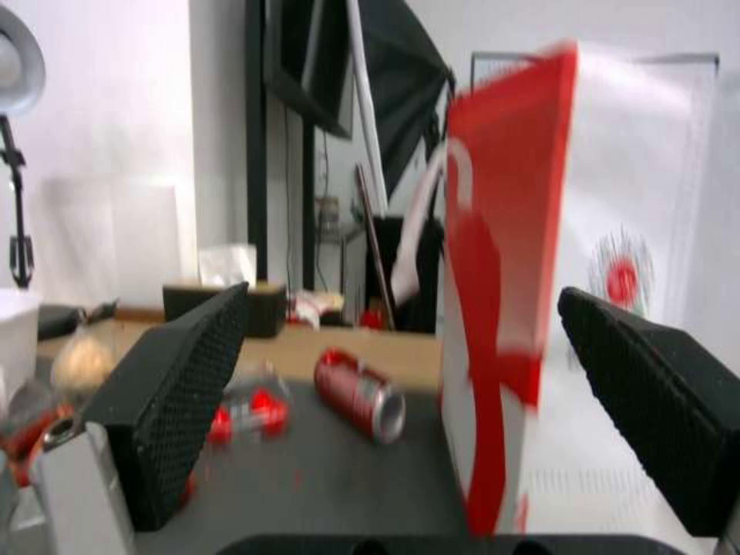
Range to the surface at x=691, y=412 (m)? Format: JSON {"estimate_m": 0.073}
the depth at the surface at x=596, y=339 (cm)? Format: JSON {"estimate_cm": 10.4}
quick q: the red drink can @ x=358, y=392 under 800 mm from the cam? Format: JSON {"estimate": true}
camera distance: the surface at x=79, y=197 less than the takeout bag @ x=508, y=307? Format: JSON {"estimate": false}
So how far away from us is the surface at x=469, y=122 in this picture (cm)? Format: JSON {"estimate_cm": 28.9}
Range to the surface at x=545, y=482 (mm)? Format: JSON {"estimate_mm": 225}
